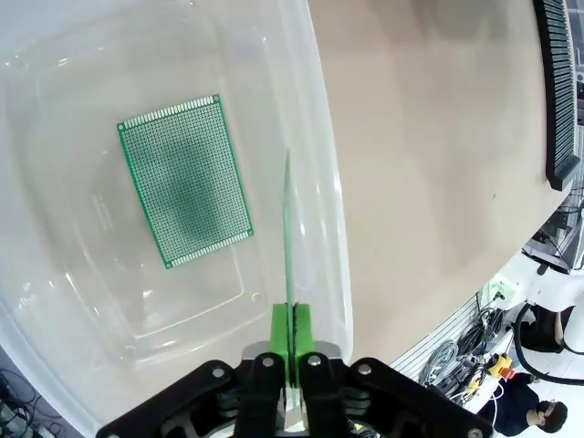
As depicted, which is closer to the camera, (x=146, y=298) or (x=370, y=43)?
(x=146, y=298)

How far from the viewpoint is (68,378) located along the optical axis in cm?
23.5

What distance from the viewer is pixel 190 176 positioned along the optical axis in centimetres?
23.9

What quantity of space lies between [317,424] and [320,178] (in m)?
0.137

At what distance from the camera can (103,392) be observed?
25.7 centimetres

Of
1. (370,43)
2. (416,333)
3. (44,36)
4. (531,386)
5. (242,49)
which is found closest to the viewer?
(44,36)

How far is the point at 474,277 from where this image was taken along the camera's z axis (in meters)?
0.520

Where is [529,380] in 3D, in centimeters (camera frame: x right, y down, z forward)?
(161.2, 107.4, 163.7)

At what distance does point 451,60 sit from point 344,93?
17.6 centimetres

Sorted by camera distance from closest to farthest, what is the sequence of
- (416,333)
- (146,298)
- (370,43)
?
(146,298), (370,43), (416,333)

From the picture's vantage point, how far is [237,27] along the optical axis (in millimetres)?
221

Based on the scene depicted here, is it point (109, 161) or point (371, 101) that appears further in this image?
point (371, 101)

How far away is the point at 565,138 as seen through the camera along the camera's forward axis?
0.565m

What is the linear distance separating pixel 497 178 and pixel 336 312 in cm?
40.9

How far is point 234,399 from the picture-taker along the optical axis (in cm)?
10.0

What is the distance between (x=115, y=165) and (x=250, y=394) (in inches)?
7.60

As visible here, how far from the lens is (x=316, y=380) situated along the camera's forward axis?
9.6cm

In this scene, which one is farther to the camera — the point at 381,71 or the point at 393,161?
the point at 393,161

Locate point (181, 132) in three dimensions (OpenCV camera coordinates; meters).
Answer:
(-0.082, -0.066, 0.226)

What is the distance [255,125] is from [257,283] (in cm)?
14.2

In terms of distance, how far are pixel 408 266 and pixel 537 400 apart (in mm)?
2156

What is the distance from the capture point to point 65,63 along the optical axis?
170 millimetres

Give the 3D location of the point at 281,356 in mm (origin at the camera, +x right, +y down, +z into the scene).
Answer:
(-4, 49, 113)
